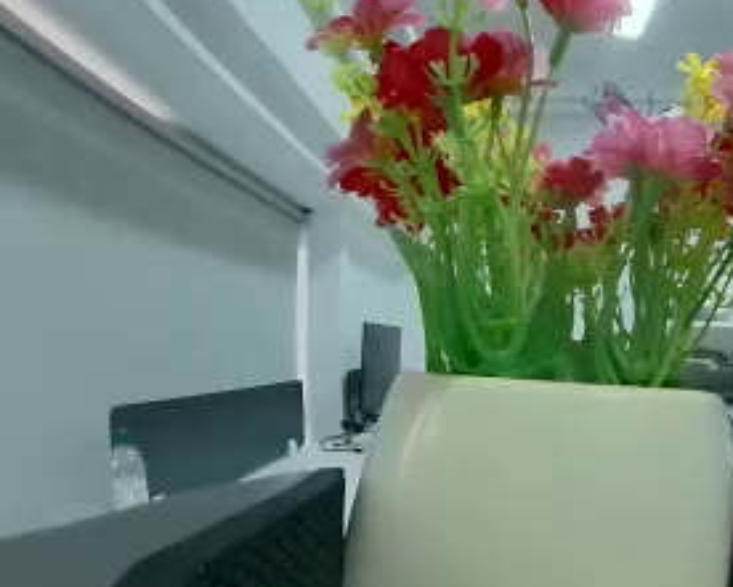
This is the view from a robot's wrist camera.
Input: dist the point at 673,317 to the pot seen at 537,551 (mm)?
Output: 62
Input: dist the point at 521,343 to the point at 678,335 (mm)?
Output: 39
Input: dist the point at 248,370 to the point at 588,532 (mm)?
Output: 1685
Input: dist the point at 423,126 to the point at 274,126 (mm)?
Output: 1491
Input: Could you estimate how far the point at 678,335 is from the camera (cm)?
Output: 7.4
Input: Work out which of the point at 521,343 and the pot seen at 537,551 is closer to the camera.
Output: pot seen at 537,551
